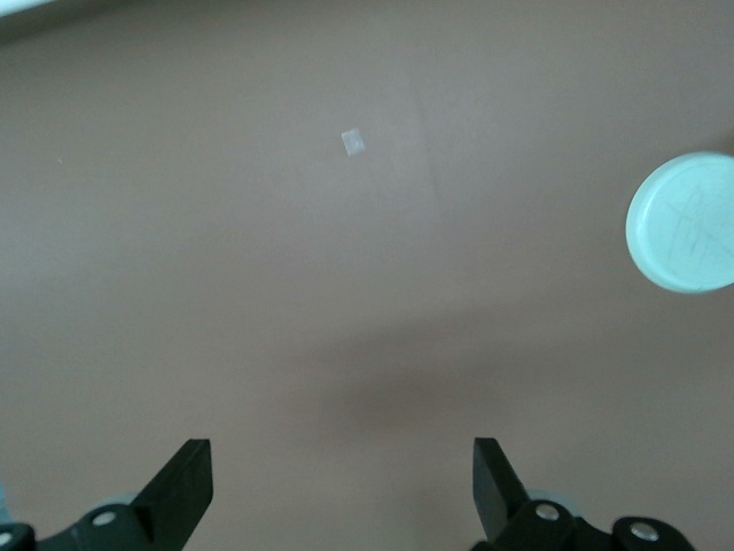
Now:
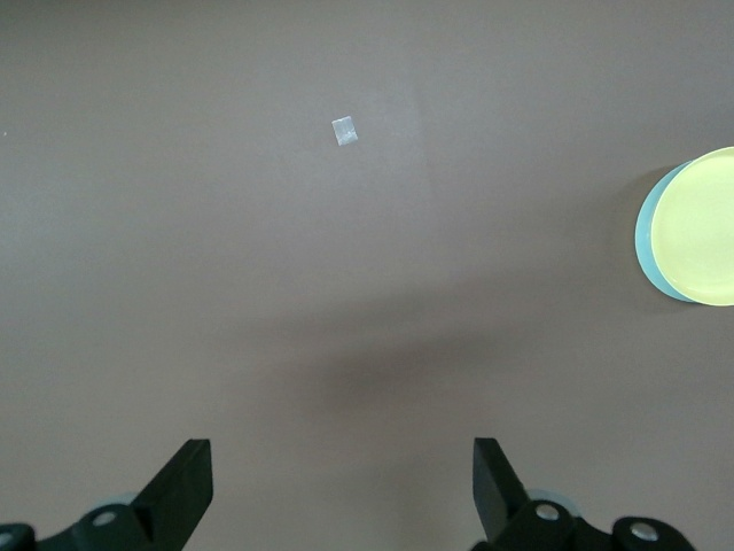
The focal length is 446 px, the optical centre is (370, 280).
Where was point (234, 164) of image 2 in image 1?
[255, 177]
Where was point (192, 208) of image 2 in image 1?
[218, 217]
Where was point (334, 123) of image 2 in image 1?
[343, 135]
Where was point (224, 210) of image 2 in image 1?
[247, 218]
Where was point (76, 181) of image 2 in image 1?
[118, 198]
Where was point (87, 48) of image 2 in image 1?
[128, 82]
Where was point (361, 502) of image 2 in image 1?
[379, 489]
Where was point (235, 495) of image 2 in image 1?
[262, 483]
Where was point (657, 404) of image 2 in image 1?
[664, 391]
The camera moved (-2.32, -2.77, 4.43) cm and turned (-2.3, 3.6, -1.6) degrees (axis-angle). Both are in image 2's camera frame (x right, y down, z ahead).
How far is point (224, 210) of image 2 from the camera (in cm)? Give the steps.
Same point in image 1: (247, 218)
Lens distortion: small
Without the rotation = (247, 218) rotated by (2.3, -3.6, 1.6) degrees = (217, 194)
Disparity in y = 194 - 210 = -16 px
Pixels from centre = 194 - 280 = -86 px
Depth = (focal length × move down - pixels from centre × move ahead) / disparity = (446 × (-2.77) - (-86) × 4.43) / (-16) = (-1235.42 - (-380.98)) / (-16) = -854.44 / (-16) = 53.4 cm
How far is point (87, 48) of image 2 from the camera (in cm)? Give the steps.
Same point in image 1: (128, 82)
Lens distortion: small
Without the rotation = (128, 82) rotated by (2.3, -3.6, 1.6) degrees = (91, 45)
Disparity in x = 91 - 87 = 4 px, too small to triangulate
Estimated depth ≈ 51.1 cm
